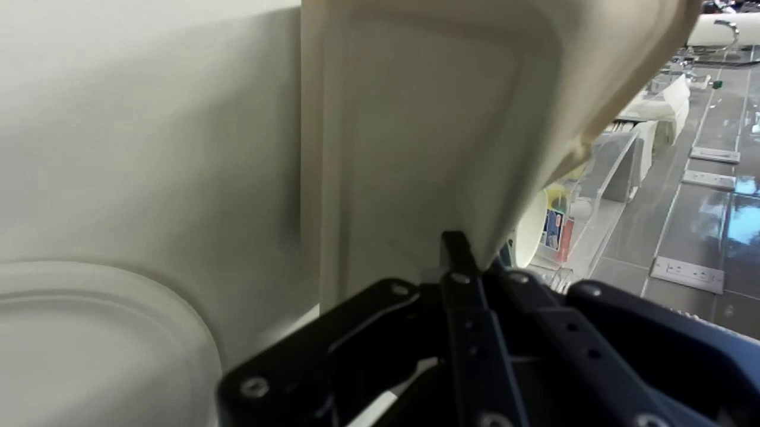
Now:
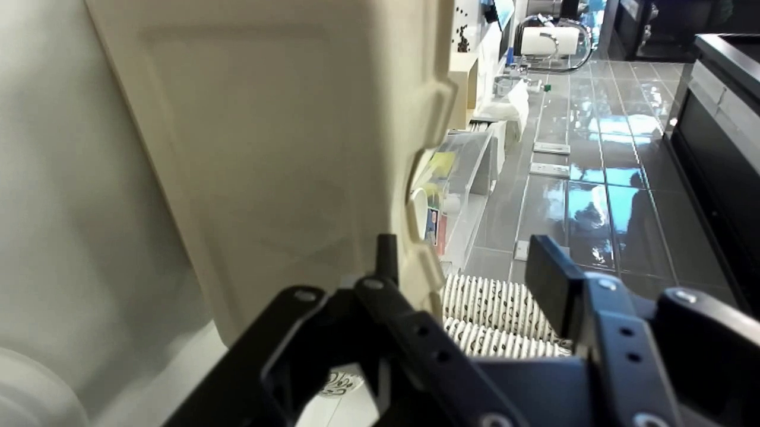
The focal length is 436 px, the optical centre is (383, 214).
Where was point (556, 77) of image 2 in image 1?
[731, 72]
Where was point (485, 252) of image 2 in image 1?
[615, 265]
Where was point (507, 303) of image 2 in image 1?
hidden
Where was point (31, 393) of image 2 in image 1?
[179, 324]
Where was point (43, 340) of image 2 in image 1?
[191, 283]
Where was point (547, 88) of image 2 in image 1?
[718, 84]
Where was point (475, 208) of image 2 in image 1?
[609, 216]
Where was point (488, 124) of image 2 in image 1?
[634, 124]
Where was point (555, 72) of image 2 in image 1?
[730, 66]
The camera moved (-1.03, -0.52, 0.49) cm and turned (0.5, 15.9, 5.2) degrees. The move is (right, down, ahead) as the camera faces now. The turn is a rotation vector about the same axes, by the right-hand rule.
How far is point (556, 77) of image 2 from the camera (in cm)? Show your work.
Same point in image 1: (731, 72)
Lens distortion: small
With the camera's turn undone = (731, 72) rotated by (-0.5, -15.9, -5.2) degrees = (554, 76)
Parallax in x = 554 - 556 = -2 px, too small to triangulate
Depth ≈ 203.3 cm
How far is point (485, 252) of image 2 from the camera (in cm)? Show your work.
Same point in image 1: (615, 265)
Lens distortion: small
With the camera's turn undone = (615, 265) rotated by (-0.5, -15.9, -5.2) degrees = (480, 250)
Parallax in x = 480 - 485 = -5 px, too small to triangulate
Depth ≈ 98.3 cm
